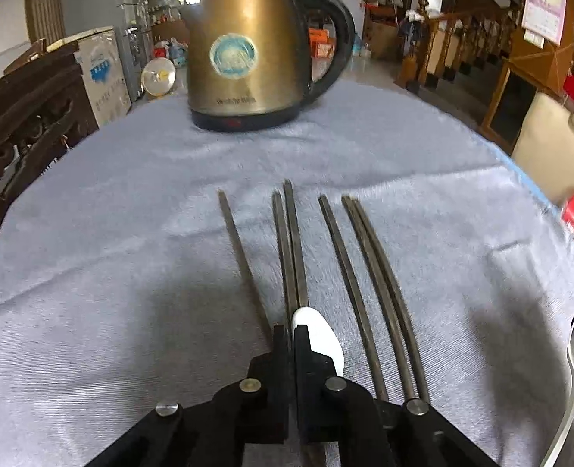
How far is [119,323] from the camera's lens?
0.474 feet

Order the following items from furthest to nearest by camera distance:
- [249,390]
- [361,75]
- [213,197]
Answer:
1. [361,75]
2. [213,197]
3. [249,390]

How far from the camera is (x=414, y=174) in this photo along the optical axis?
0.26 metres

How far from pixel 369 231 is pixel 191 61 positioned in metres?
0.28

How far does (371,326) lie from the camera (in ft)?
0.50

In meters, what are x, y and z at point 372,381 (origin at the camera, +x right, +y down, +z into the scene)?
(0.049, 0.083, 0.128)

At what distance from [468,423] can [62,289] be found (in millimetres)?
316

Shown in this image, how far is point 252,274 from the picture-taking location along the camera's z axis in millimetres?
173

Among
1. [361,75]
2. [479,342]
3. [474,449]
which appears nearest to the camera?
[474,449]

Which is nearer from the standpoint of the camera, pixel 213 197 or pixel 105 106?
pixel 213 197

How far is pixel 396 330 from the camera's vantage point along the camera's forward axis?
148 millimetres

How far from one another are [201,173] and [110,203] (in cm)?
9.9

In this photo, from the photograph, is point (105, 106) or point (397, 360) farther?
point (105, 106)

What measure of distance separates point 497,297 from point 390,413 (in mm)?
179

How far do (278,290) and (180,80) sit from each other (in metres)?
2.95

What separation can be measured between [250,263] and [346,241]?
0.237ft

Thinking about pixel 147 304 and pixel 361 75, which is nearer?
pixel 147 304

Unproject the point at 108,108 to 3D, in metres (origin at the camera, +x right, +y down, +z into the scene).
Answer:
(-1.268, -0.948, 1.434)

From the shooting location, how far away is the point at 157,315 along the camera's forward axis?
15.1cm

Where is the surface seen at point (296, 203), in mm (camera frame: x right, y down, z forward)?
(8, -25, 219)

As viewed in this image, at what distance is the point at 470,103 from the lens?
6.048ft

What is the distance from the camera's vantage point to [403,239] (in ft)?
0.65

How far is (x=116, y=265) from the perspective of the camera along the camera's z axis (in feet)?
0.57
